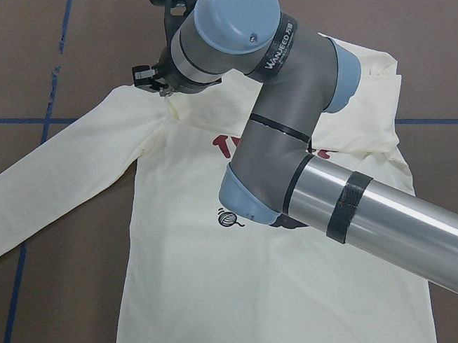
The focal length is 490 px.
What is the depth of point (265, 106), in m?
0.534
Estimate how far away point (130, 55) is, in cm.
94.4
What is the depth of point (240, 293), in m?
0.783
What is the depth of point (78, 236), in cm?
82.2
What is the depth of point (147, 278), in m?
0.792
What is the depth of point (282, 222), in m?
0.818
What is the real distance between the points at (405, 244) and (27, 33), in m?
0.860
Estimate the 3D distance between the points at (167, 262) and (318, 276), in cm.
24.8
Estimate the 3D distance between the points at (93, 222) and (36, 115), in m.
0.241
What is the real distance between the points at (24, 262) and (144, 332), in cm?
23.2
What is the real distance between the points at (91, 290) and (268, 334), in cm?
29.3
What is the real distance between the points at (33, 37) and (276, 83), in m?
0.669
